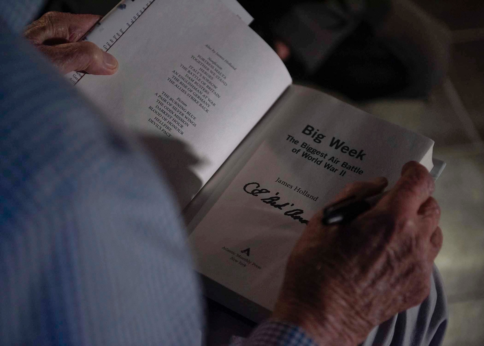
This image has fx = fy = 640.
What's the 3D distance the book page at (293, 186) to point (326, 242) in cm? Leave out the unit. 10.2
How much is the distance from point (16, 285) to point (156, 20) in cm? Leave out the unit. 35.6
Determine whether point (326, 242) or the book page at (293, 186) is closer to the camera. point (326, 242)
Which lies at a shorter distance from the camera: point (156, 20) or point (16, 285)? point (16, 285)
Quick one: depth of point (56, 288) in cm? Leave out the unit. 35.7
